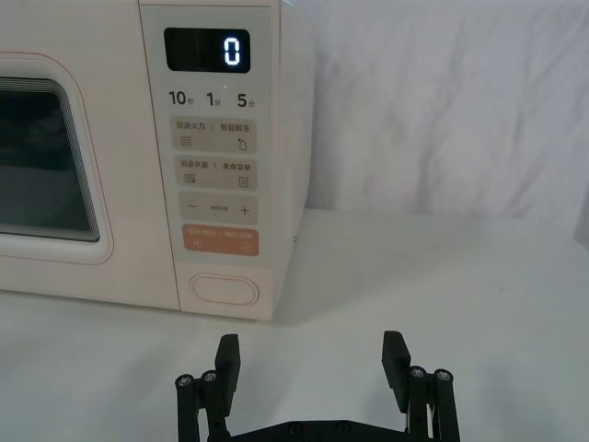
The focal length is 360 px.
length the display near <193, 50> please
Round it. Don't use digits.
Five centimetres.

Tell me the distance from the viewpoint to the display near <193, 50>. Round it. Don't use digits.
Twenty-two centimetres.

How big is the orange button near <201, 238> along its longest side? Round it. Don't use digits.
Six centimetres.

